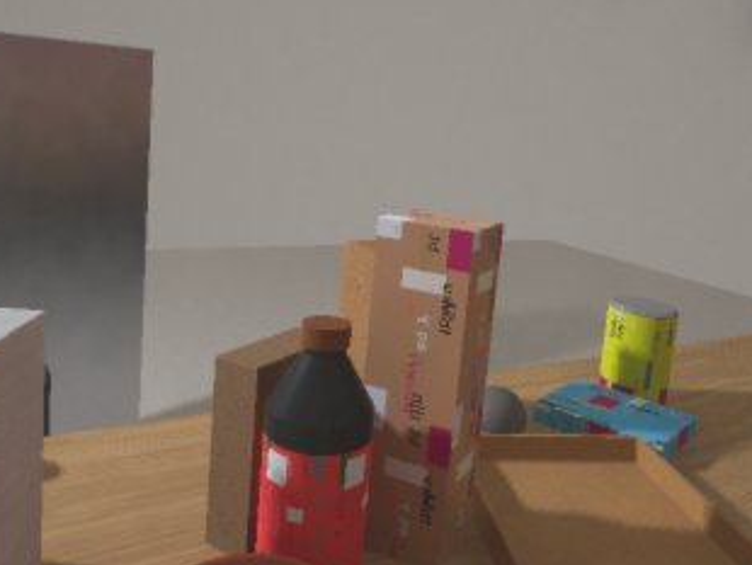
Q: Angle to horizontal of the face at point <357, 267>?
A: 90 degrees
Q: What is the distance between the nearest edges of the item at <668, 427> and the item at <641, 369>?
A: 1.1 centimeters
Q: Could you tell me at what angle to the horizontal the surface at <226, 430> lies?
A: 90 degrees
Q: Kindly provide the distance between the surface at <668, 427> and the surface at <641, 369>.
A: 9.4 centimeters
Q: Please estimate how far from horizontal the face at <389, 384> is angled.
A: 90 degrees
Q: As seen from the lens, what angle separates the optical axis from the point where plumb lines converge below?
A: 76 degrees
